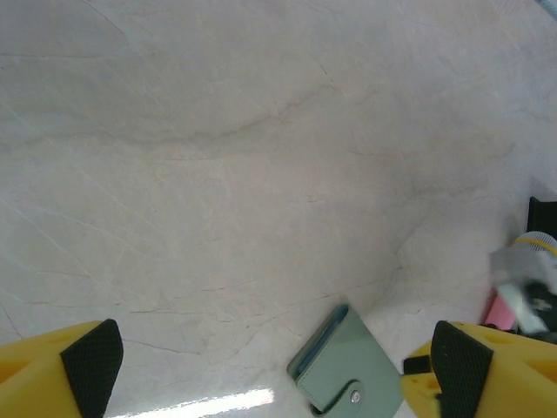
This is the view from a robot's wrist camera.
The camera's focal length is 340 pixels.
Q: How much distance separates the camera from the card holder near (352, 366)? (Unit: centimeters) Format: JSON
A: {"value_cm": 28.5}
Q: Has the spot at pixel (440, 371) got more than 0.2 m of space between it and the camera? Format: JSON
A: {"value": false}
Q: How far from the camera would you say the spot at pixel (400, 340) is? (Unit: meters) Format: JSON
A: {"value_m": 0.335}
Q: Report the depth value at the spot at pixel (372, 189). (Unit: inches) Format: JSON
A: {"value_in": 12.6}
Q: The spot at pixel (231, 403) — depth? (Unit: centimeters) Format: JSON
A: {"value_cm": 23.9}
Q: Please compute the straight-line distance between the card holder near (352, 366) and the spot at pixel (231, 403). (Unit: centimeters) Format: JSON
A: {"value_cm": 10.7}
